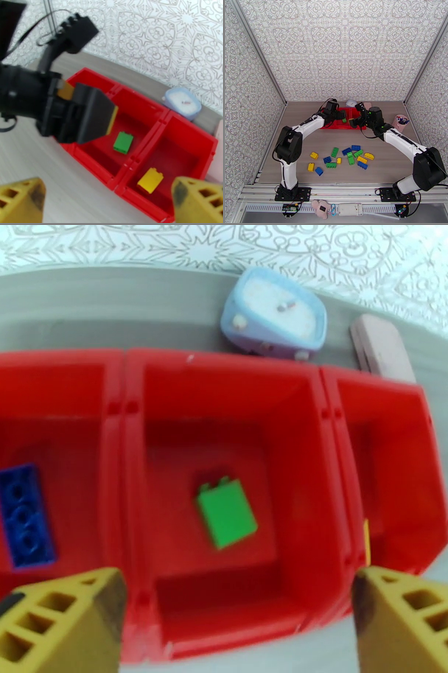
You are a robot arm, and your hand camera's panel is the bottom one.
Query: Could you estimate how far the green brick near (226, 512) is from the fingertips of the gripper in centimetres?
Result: 11 centimeters away.
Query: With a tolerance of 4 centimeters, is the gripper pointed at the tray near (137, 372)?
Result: No
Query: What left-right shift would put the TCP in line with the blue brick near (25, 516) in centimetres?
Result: It's 13 centimeters left.
